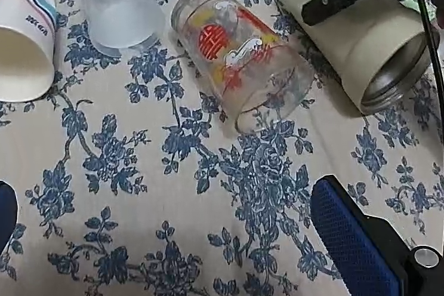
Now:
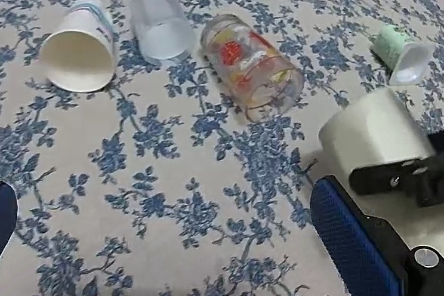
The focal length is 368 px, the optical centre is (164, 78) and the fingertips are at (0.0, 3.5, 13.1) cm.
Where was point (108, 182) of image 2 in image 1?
[52, 235]
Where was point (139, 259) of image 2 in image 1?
out of view
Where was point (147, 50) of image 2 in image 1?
[100, 38]
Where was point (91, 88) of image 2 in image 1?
[28, 95]
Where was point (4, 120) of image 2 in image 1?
out of view
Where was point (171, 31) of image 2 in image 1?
[132, 10]
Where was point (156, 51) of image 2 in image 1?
[112, 38]
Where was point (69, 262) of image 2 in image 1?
out of view
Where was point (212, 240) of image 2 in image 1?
out of view
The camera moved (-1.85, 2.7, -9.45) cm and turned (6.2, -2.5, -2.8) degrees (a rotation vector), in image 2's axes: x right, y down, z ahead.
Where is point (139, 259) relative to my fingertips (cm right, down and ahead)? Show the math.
Same point in image 1: out of view, so can't triangulate
Depth by eye ≈ 24.1 cm
Right of the camera ≈ -1.8 cm
Down from the camera ≈ 13.0 cm
From the fingertips = (right, down, depth) − fingertips = (-1.8, 13.0, 24.1) − (0.0, 3.5, 13.1) = (-1.8, 9.5, 11.0) cm
Between the fingers? no
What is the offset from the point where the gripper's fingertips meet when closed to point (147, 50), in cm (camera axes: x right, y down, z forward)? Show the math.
Same point in image 1: (100, 38)
Lens distortion: small
With the camera's turn undone = (100, 38) rotated by (-6.2, 2.5, 2.8) degrees = (118, 75)
Shift in x = 118 − 147 = -29 px
Pixels from centre = 118 − 164 = -46 px
Depth = (focal length × move right − pixels from centre × move ahead) ÷ shift = (368 × (-1.85) − (-46) × (-9.45)) ÷ (-29) = (-680.8 − 434.7) ÷ (-29) = -1115.5 ÷ (-29) = 38.5 cm
Right of the camera = (x − centre x) × depth ÷ focal length = (147 − 164) × 38.5 ÷ 368 = -1.8 cm
Down from the camera = (y − centre y) × depth ÷ focal length = (50 − 78) × 38.5 ÷ 368 = -2.9 cm
From the fingertips = (right, down, depth) − fingertips = (-1.8, -2.9, 38.5) − (0.0, 3.5, 13.1) = (-1.8, -6.4, 25.4) cm
Between the fingers? no
